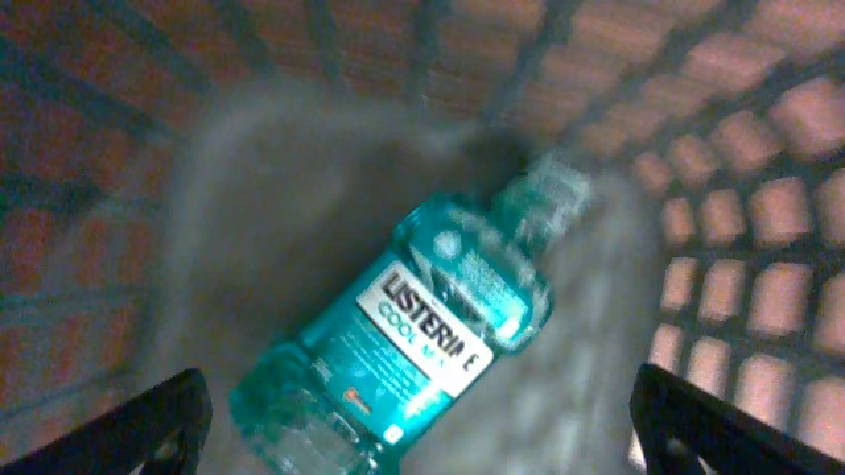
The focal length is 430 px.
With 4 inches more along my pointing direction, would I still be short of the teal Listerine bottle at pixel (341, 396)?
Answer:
No.
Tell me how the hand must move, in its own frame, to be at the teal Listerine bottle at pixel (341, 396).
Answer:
Move 31 millimetres left, 56 millimetres down and 52 millimetres forward.
